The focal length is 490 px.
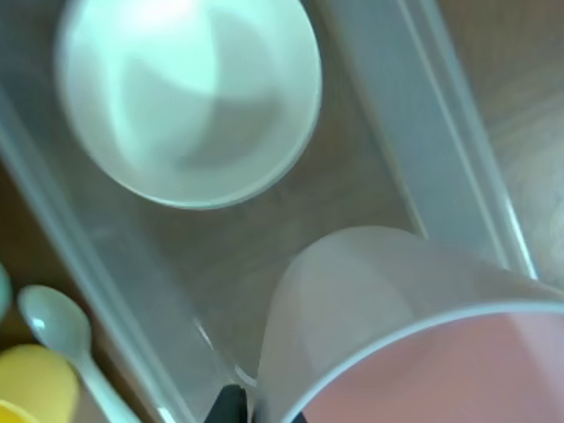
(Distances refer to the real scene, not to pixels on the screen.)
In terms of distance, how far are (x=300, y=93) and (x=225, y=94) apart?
0.162 feet

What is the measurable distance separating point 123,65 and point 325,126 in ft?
0.418

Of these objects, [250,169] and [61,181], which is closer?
[250,169]

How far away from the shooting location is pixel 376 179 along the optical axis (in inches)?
12.77

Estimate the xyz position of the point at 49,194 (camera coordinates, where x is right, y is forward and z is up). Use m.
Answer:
(-0.148, 0.306, 0.011)

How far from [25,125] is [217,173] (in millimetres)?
130

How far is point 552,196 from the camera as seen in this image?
338mm

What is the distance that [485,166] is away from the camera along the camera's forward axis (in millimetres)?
330

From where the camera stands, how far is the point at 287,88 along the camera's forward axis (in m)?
0.275

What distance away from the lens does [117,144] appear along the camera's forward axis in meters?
0.254

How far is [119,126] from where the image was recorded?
0.257 metres

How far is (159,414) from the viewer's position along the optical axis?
33.5 centimetres

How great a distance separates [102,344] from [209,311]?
7.7cm

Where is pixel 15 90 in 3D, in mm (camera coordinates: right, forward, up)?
(-162, 296, 74)

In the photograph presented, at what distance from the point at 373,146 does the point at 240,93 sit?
0.093 meters

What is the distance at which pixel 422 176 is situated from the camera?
1.073 ft

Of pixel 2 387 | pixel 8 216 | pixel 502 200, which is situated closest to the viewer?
pixel 2 387

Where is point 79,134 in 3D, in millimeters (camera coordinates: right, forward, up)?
(-98, 237, 38)

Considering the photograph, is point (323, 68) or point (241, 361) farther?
point (241, 361)

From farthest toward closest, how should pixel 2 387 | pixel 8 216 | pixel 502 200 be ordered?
pixel 502 200
pixel 8 216
pixel 2 387

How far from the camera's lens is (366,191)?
0.325 meters

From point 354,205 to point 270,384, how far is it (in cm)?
24.6

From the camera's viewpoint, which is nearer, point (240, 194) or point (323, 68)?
point (240, 194)
